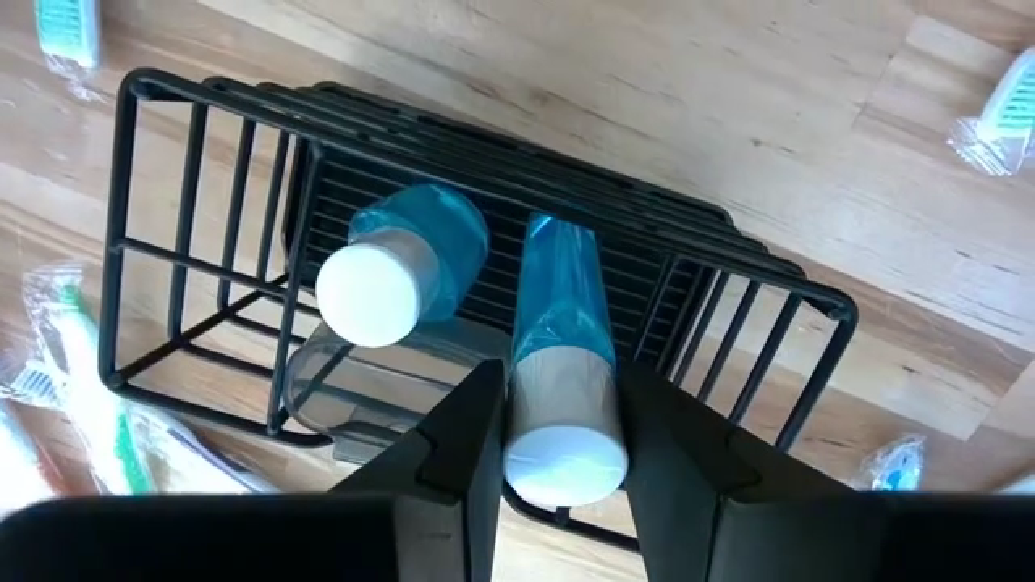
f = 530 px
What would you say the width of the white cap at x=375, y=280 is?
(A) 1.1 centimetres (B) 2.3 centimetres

B

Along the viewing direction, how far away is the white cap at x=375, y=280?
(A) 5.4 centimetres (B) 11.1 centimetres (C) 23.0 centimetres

B

